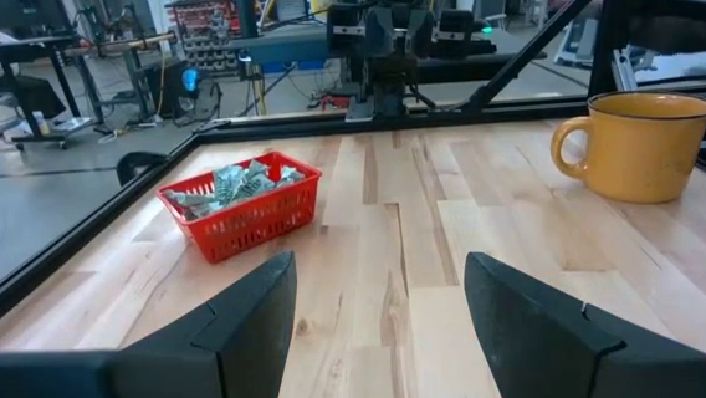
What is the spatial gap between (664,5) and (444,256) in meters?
0.533

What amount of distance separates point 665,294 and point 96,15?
379.5 cm

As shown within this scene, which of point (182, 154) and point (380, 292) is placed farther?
point (182, 154)

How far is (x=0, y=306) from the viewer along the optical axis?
0.965 ft

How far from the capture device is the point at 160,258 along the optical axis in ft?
1.089

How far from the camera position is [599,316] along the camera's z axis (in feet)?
0.230

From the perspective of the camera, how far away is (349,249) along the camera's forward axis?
32.0cm

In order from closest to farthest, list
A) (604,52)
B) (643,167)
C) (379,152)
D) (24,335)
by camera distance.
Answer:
(24,335)
(643,167)
(379,152)
(604,52)

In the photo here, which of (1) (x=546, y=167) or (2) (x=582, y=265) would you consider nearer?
(2) (x=582, y=265)

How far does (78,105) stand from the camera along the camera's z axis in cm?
332.4

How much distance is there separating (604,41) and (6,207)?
8.964 ft

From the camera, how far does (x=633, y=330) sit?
6.6cm

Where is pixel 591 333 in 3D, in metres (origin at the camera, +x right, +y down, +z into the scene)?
(0.037, 0.021, 0.064)

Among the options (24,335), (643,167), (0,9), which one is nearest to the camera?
(24,335)

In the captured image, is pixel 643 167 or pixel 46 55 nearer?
pixel 643 167

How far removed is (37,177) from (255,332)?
3017mm

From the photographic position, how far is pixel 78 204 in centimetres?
209.1

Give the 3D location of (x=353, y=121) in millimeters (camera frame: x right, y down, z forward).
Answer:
(0, -101, 523)

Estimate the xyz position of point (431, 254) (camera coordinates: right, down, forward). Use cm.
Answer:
(6.0, 4.2, 30.6)

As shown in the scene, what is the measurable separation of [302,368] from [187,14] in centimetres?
345.7

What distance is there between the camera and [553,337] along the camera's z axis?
69 mm

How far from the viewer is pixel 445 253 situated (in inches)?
12.05
